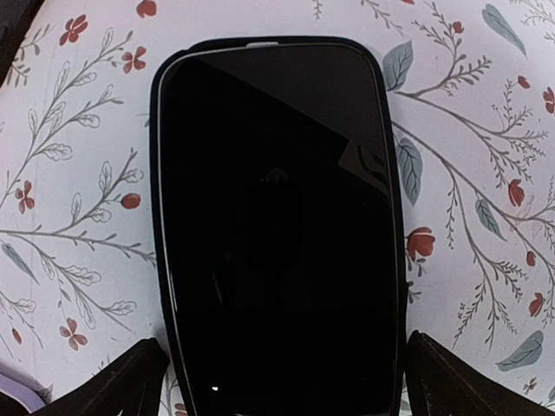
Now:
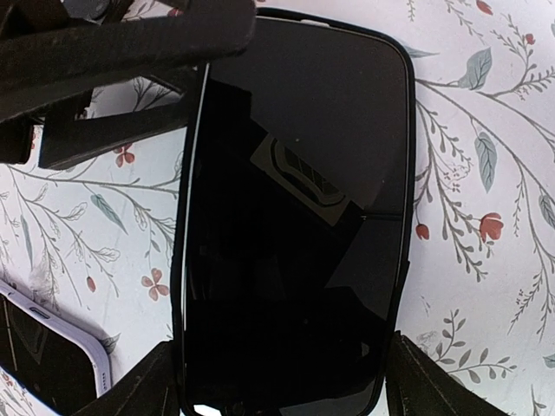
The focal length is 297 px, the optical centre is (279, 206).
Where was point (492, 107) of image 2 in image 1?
[415, 108]
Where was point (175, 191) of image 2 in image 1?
[75, 236]
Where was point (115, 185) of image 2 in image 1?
[21, 232]
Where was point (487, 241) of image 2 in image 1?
[417, 259]
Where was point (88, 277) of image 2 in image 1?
[13, 329]
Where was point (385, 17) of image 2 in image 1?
[286, 18]
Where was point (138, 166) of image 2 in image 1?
[38, 212]
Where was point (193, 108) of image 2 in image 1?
moved
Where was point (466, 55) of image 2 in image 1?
[383, 51]
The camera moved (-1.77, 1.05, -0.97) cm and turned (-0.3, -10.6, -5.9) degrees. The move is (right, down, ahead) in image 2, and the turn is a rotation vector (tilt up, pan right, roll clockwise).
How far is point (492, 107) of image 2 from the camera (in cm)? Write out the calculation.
Same point in image 1: (415, 108)
Lens distortion: too large to triangulate
Estimated depth ≈ 9.6 cm
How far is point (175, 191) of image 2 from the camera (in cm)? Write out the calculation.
Same point in image 1: (75, 236)
Lens distortion: too large to triangulate
Estimated depth ≈ 11.8 cm
